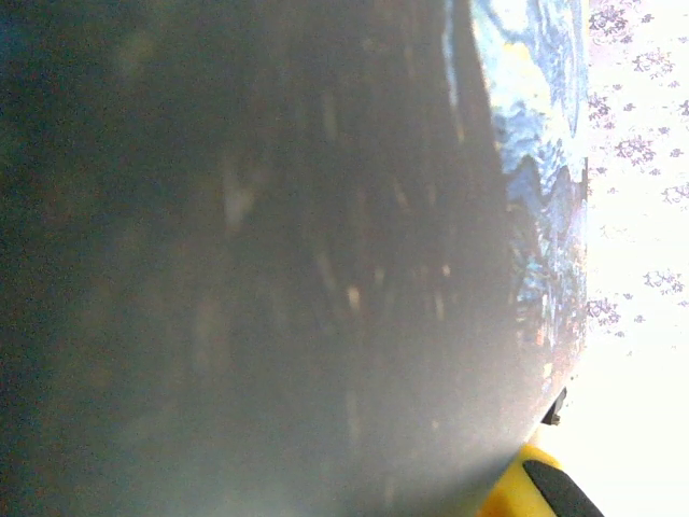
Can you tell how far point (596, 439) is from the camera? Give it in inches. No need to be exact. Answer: 24
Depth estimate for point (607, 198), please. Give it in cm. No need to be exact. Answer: 60
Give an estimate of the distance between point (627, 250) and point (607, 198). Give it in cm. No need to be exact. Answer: 8
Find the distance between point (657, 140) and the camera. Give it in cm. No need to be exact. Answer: 57
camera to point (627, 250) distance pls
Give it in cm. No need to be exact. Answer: 59
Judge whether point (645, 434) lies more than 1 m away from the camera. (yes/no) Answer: no
